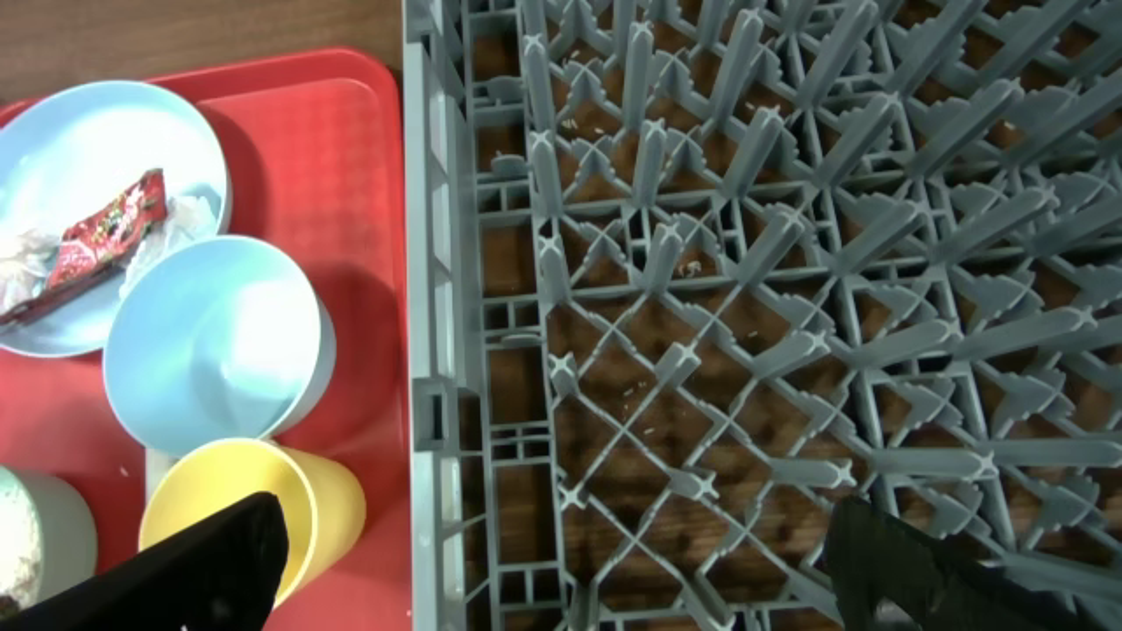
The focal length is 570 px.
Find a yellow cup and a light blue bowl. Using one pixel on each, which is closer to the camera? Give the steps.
Yellow cup: at (235, 467), depth: about 26.8 cm
Light blue bowl: at (220, 349), depth: about 33.5 cm
Compare the depths: 26.8 < 33.5
Answer: yellow cup
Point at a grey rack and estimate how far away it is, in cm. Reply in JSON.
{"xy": [886, 218], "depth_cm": 25.8}
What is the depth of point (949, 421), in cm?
28.8
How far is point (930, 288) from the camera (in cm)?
31.0
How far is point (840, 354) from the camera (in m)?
0.306
